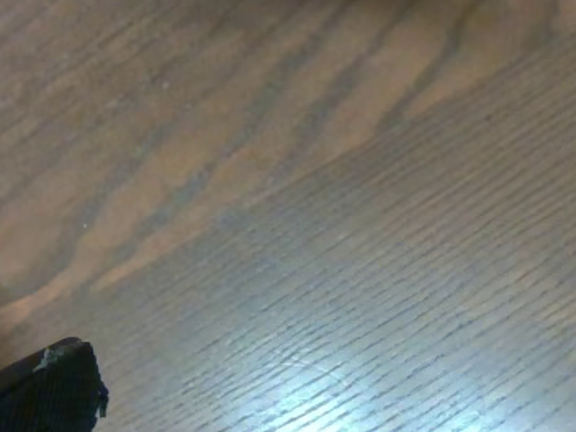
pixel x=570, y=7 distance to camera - 19.3 cm
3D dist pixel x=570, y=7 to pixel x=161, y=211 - 18.5 cm
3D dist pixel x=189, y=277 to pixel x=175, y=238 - 1.8 cm
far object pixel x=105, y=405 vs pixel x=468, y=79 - pixel x=105, y=405
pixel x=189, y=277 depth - 23.3 cm
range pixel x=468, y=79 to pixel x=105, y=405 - 20.9 cm
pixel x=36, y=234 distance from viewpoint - 24.1 cm
